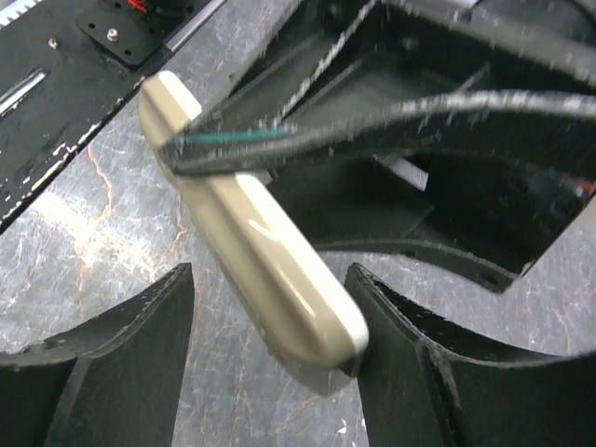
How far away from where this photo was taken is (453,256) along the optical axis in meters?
0.159

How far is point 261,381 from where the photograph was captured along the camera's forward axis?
347 millimetres

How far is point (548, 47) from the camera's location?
0.104m

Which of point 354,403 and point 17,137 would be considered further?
point 354,403

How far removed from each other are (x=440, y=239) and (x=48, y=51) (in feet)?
1.226

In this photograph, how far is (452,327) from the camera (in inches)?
3.53

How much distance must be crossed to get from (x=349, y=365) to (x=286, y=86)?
87 mm

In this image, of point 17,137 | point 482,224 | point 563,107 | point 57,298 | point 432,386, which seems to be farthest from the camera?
point 17,137

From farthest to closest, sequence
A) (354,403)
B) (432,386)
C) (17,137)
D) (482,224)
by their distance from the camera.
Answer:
(354,403)
(17,137)
(482,224)
(432,386)

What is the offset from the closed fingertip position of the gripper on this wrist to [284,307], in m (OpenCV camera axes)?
(0.007, 0.005, -0.043)

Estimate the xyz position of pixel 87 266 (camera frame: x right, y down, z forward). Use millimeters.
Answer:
(-169, 35, 311)

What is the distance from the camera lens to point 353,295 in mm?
131

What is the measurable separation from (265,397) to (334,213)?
0.237 m

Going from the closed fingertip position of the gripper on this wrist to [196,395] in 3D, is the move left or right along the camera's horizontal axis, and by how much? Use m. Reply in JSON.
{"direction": "left", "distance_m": 0.072}

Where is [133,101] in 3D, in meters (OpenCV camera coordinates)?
(-0.157, -0.117, 0.375)

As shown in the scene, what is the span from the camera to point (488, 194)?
149mm

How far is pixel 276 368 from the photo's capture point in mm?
357

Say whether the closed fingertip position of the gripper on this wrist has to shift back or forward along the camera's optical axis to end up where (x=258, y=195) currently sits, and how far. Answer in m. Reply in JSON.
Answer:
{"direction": "back", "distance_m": 0.030}

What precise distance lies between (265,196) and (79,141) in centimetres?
29.2

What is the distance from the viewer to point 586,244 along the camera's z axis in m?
0.654

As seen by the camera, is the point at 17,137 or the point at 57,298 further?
the point at 17,137

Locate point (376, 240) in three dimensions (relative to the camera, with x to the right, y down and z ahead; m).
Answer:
(0.031, 0.007, 0.162)

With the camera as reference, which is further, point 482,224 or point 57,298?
point 57,298

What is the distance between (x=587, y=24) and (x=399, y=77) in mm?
70

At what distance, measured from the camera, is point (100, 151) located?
13.59 inches

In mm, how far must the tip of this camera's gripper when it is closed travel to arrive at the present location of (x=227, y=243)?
32

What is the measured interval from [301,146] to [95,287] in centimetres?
26.2
